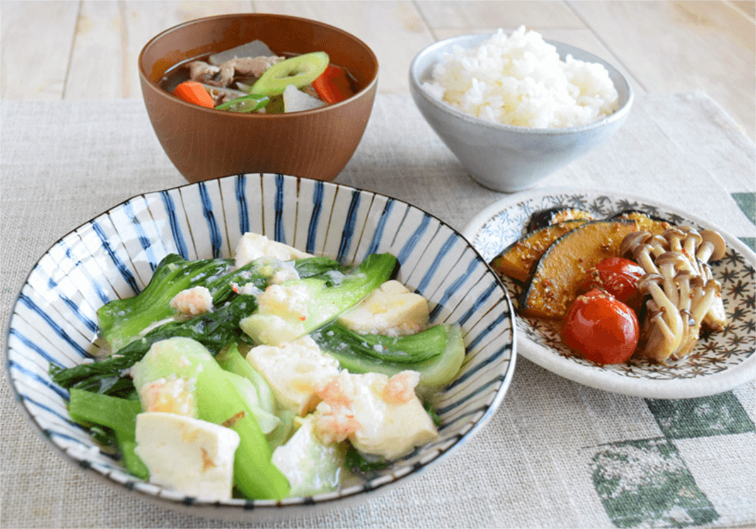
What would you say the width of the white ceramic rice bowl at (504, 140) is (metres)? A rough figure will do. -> Roughly 0.10 m
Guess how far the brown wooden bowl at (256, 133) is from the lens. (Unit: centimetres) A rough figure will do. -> Roughly 39 cm
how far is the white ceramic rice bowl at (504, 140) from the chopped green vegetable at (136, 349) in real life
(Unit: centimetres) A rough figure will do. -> Roughly 21 cm
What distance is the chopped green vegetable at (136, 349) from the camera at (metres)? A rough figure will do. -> Roughly 0.33 m
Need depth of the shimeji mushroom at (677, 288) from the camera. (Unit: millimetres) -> Roughly 379 mm
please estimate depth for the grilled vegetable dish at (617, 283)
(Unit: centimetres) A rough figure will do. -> Roughly 38 cm
